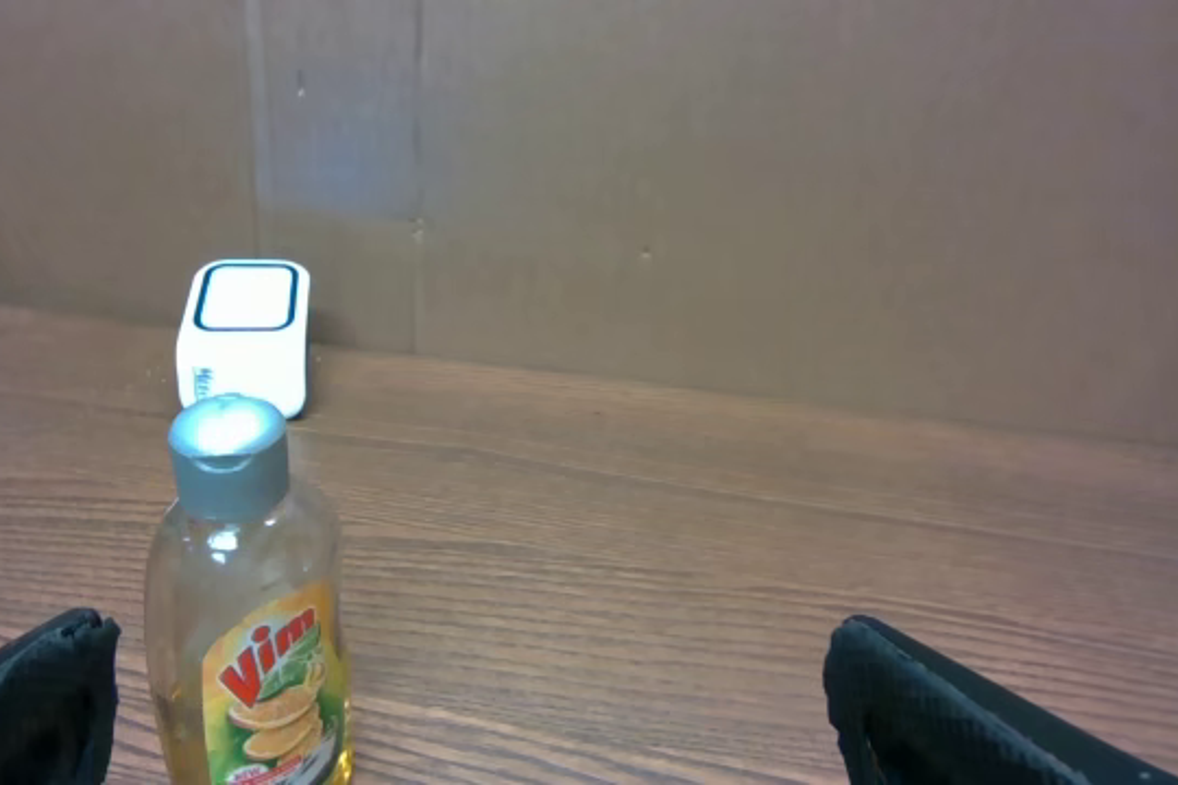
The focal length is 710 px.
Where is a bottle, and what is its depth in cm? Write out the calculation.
Pixel: (245, 644)
Opposite edges: (146, 597), (336, 587)
Apparent size = √((336 − 146)² + (597 − 587)²) = 190 px
Real size ≈ 5.5 cm
Distance = focal length × real size / apparent size = 710 × 5.5 / 190 = 20.6 cm
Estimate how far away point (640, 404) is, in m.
0.59
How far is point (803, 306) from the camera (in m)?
0.57
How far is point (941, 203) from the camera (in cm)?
52.4
